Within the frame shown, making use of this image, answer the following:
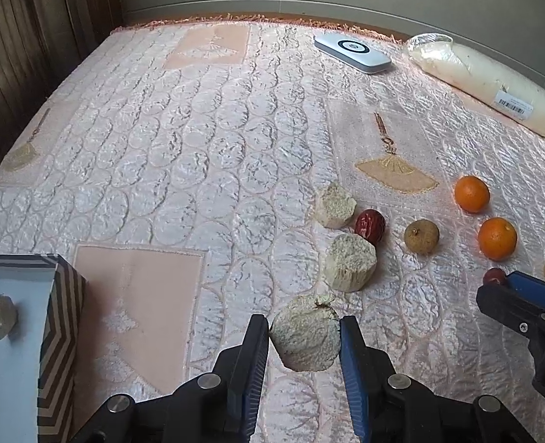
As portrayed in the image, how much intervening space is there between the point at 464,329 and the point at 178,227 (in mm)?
208

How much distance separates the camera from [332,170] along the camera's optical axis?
0.777 ft

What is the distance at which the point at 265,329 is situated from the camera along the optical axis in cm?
11.0

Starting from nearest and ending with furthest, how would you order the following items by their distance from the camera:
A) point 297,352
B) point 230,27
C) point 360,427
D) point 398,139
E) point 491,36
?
point 360,427
point 297,352
point 398,139
point 230,27
point 491,36

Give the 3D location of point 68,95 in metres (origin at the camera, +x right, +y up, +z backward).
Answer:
(-0.273, 0.173, -0.311)

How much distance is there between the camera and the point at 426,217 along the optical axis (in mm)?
217

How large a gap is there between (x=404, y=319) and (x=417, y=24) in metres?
0.708

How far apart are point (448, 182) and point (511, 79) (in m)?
0.232

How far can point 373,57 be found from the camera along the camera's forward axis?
334 millimetres

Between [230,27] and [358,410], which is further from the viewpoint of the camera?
[230,27]

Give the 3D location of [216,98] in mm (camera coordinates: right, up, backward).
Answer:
(-58, 125, -287)

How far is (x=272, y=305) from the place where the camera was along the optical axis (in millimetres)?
174

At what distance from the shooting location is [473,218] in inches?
8.68

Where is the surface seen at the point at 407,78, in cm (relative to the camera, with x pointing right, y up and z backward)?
(17.4, 19.8, -34.6)

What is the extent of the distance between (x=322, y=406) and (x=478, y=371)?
11.1cm

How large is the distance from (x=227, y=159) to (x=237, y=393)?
0.633ft

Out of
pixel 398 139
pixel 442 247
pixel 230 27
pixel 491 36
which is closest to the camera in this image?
pixel 442 247

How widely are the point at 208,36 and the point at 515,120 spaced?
0.466 metres

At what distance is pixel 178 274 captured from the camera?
0.182m

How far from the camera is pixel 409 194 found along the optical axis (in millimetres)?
230

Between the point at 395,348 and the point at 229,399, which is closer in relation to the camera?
the point at 229,399

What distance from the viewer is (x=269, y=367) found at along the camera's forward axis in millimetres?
155

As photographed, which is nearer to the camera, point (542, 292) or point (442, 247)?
point (542, 292)
